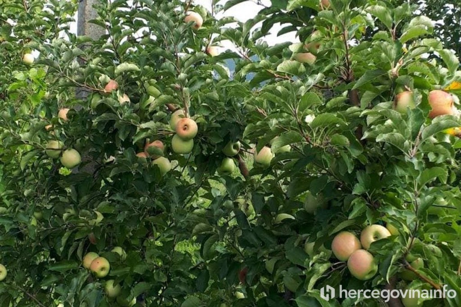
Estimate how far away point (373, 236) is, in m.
1.333
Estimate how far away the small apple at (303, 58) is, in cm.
160.4
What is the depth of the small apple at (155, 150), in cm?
201.2
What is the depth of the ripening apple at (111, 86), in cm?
203.5
